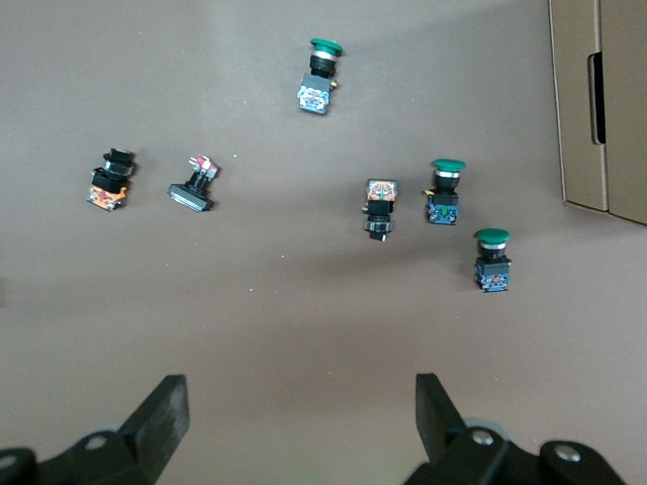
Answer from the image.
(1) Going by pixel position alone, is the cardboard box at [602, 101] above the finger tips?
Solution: yes
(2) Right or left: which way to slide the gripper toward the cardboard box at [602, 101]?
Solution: right
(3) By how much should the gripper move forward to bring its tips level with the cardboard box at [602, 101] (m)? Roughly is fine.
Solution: 0.24 m
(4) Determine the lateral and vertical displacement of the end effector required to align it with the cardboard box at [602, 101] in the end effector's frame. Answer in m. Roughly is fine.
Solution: 0.29 m to the right and 0.18 m up
